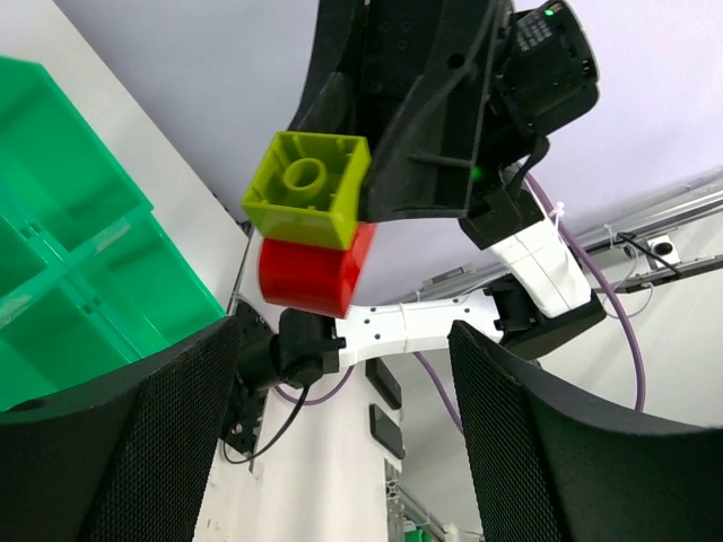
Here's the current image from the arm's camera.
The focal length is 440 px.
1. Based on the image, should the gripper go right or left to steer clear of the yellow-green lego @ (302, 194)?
right
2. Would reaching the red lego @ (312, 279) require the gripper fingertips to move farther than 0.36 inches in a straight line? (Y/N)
Y
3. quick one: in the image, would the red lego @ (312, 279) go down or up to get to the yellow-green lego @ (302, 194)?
up
